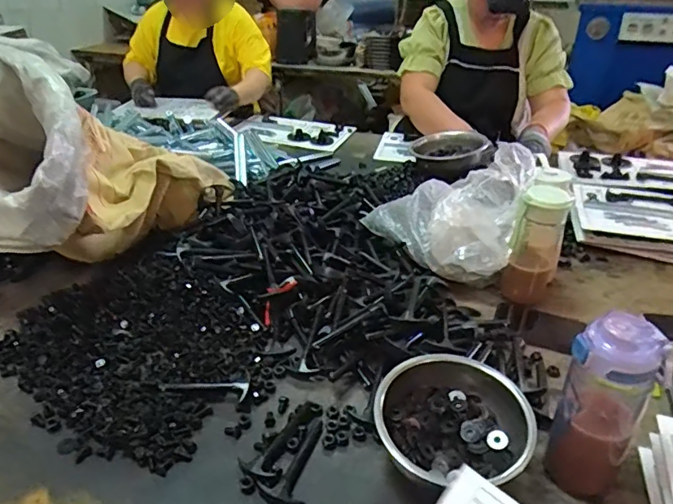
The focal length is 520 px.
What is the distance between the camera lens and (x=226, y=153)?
126.8 centimetres

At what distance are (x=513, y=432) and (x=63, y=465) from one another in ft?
1.771

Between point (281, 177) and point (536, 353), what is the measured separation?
66.0 centimetres

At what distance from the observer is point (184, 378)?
0.711 meters

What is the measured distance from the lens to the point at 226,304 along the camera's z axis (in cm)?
81.5

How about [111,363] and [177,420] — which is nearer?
[177,420]

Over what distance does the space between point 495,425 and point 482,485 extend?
21.7cm

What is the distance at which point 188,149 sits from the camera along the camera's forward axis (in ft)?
4.107

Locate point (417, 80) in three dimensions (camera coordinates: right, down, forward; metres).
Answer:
(0.248, -0.523, 1.591)

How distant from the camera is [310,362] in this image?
0.743 meters

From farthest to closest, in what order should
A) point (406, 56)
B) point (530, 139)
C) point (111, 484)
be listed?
point (406, 56) > point (530, 139) > point (111, 484)

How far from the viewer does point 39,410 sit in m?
0.660

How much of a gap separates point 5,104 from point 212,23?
116.3 centimetres

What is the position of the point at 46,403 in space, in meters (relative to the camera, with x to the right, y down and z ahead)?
(-0.376, 0.197, 0.665)

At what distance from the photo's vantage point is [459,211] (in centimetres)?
86.3

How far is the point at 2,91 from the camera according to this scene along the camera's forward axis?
2.538 feet

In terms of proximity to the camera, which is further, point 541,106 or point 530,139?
point 541,106

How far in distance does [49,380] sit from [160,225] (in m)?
0.409

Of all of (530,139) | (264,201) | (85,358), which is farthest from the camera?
(530,139)

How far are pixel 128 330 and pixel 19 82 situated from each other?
0.397 metres

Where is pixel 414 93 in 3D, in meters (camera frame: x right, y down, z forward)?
(0.240, -0.487, 1.604)

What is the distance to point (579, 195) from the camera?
3.749 feet

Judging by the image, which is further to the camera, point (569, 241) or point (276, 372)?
point (569, 241)
